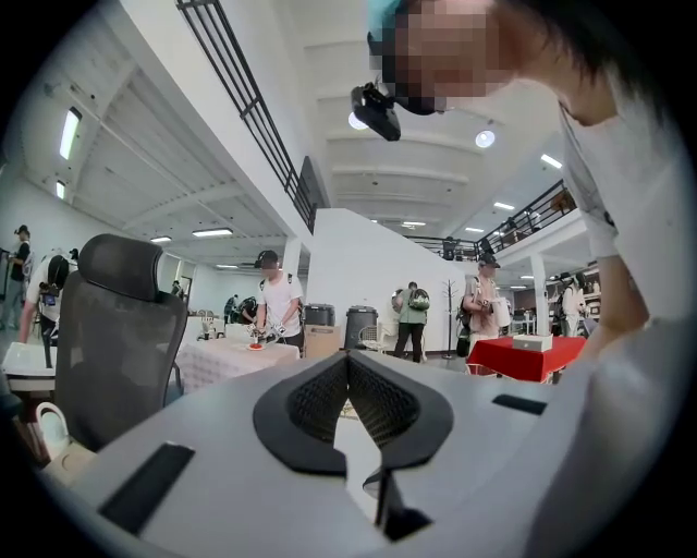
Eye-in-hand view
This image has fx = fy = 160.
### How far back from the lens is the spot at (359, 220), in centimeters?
436.5 cm or so.

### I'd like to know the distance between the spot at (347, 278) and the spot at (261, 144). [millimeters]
It's about 3142 mm.

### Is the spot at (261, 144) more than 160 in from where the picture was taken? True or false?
false

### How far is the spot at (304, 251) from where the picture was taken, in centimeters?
The depth is 394.4 cm.

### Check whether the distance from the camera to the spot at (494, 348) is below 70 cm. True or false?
false

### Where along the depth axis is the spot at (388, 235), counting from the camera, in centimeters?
Roughly 421.9 cm from the viewpoint.

